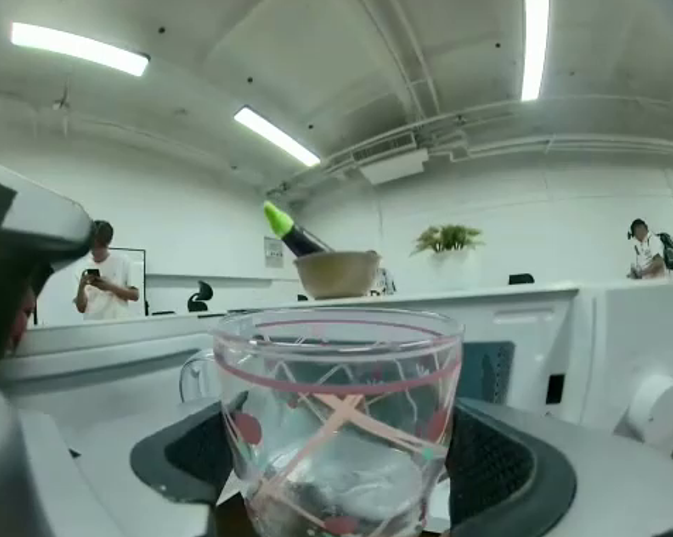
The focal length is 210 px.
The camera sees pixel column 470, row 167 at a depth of 2887 mm.
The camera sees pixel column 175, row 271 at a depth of 2517 mm.
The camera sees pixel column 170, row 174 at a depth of 2544 mm.
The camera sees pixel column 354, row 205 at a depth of 3989 mm.
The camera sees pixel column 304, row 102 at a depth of 2503 mm.
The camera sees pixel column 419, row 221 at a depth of 3300 mm.
